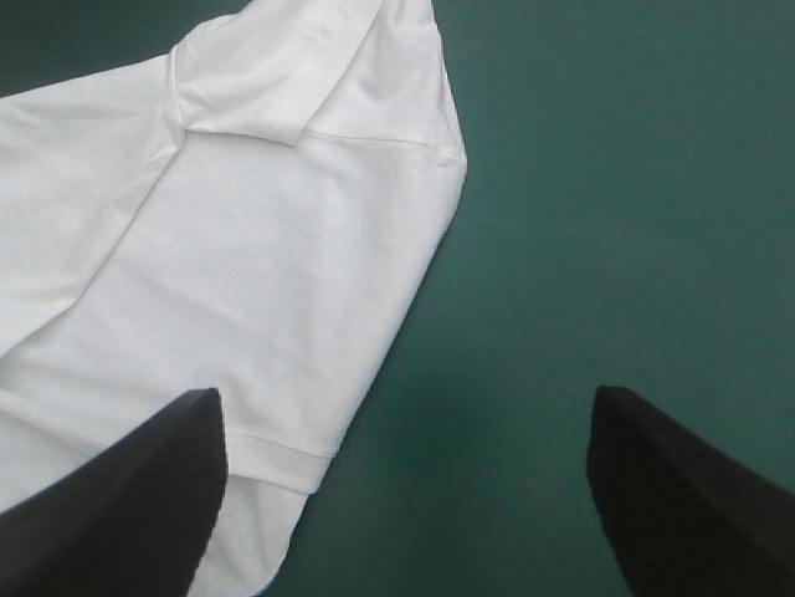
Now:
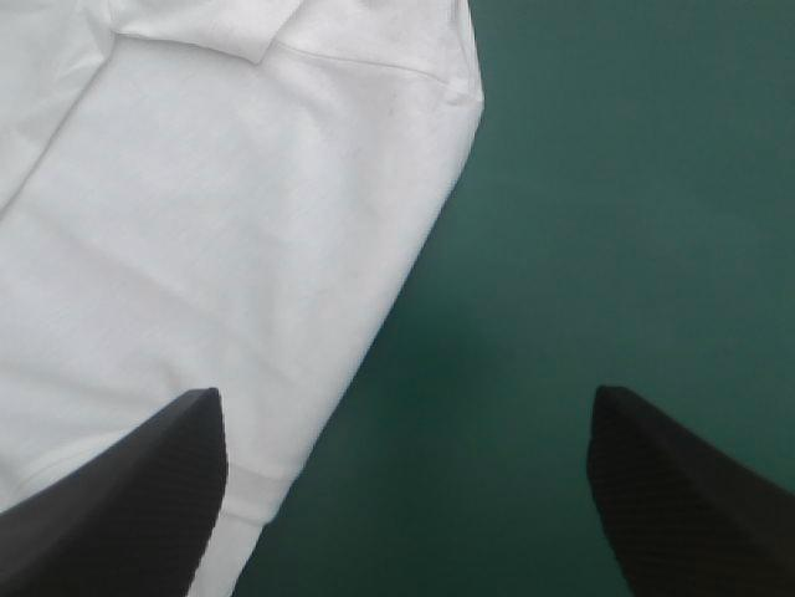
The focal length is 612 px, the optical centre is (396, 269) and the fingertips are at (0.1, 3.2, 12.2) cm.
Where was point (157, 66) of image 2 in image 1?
[217, 152]
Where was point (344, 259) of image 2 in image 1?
[365, 286]
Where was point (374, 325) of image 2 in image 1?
[391, 332]
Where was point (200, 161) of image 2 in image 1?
[251, 220]
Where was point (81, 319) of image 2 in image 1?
[162, 344]
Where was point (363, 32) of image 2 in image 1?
[372, 118]
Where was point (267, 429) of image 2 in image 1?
[309, 417]
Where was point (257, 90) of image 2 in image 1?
[293, 165]
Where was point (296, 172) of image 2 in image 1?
[325, 224]
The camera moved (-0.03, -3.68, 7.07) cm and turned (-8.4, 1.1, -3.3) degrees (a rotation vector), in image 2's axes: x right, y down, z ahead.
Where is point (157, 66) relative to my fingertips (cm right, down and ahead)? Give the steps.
Match in image 1: (217, 152)
Lens distortion: small
Without the rotation = (217, 152) rotated by (8.4, -1.1, 3.3) degrees = (206, 43)
Shift in x = 206 - 157 = 49 px
Pixels from centre = 206 - 396 = -190 px
Depth = (focal length * move right - pixels from centre * move ahead) / shift = (612 * (-0.03) - (-190) * 7.07) / 49 = (-18.36 - (-1343.3)) / 49 = 1324.94 / 49 = 27.0 cm
Right of the camera ~ -10.4 cm
Down from the camera ~ -8.8 cm
Offset = (right, down, depth) - fingertips = (-10.4, -8.8, 27.0) - (0.1, 3.2, 12.2) = (-10.5, -12.0, 14.8) cm
Between the fingers? no
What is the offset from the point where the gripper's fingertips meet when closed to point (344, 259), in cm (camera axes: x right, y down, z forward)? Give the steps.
Match in image 1: (365, 286)
Lens distortion: small
Without the rotation = (365, 286) rotated by (8.4, -1.1, 3.3) degrees = (355, 194)
Shift in y = 194 - 259 = -65 px
Pixels from centre = 194 - 269 = -75 px
Depth = (focal length * move down - pixels from centre * move ahead) / shift = (612 * (-3.68) - (-75) * 7.07) / (-65) = (-2252.16 - (-530.25)) / (-65) = -1721.91 / (-65) = 26.5 cm
Right of the camera = (x - centre x) * depth / focal length = (344 - 396) * 26.5 / 612 = -2.3 cm
Down from the camera = (y - centre y) * depth / focal length = (259 - 269) * 26.5 / 612 = -0.4 cm
Offset = (right, down, depth) - fingertips = (-2.3, -0.4, 26.5) - (0.1, 3.2, 12.2) = (-2.4, -3.6, 14.3) cm
Between the fingers? no
